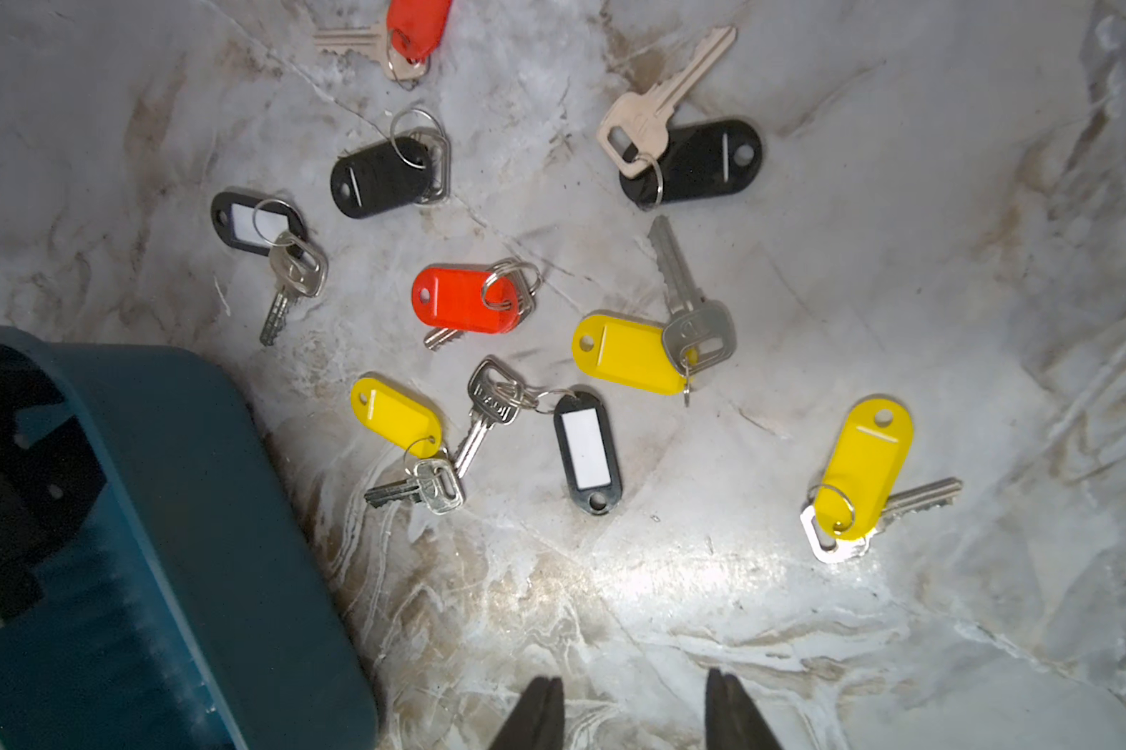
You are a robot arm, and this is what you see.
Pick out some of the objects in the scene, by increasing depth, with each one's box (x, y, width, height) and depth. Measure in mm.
1. black plastic part: [619, 119, 144, 90], 161 mm
2. metal key: [597, 26, 139, 152], 164 mm
3. yellow key tag: [813, 398, 101, 143], 167 mm
4. metal key: [800, 478, 163, 86], 167 mm
5. metal key: [649, 215, 88, 164], 174 mm
6. yellow key tag: [572, 315, 113, 80], 181 mm
7. metal key: [314, 22, 114, 61], 185 mm
8. black key tag: [554, 390, 68, 125], 192 mm
9. black plastic part: [330, 136, 107, 83], 193 mm
10. red key tag: [411, 267, 109, 67], 194 mm
11. black plastic part: [554, 390, 68, 125], 198 mm
12. metal key: [454, 357, 71, 121], 203 mm
13. metal key: [260, 232, 68, 115], 209 mm
14. yellow key tag: [351, 376, 91, 82], 211 mm
15. black key tag: [210, 189, 98, 67], 211 mm
16. black plastic part: [210, 190, 98, 66], 213 mm

